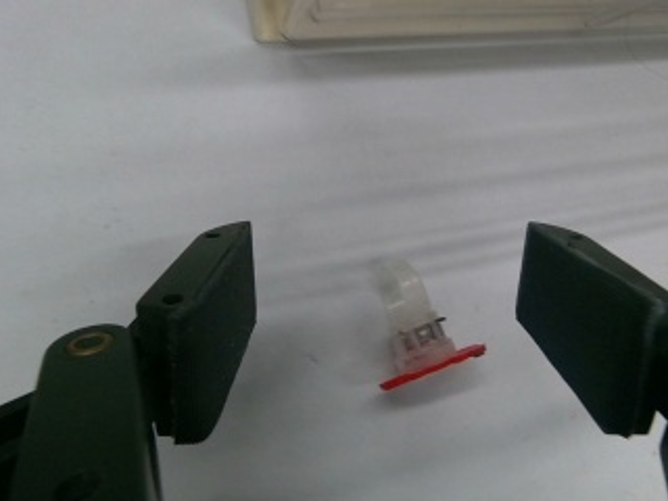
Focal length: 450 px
<question>Estimate the distance that separates the clip at (x=418, y=339) and the point at (x=608, y=149). (in millimetres)</question>
<answer>114 mm.</answer>
<question>For my depth test, please say which of the point at (x=401, y=82) and the clip at (x=418, y=339) is the farther object.</question>
<answer>The point at (x=401, y=82).</answer>
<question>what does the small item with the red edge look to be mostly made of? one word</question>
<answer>plastic</answer>
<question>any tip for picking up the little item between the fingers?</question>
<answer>close slowly, grip gently</answer>
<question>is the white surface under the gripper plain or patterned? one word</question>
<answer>plain</answer>
<question>In the actual world, the point at (x=291, y=19) is how far from the point at (x=307, y=147)? (in millimetres)</question>
<answer>40 mm.</answer>
<question>Estimate how far from the lens the point at (x=608, y=149) is. (in millimetres)</question>
<answer>170 mm.</answer>
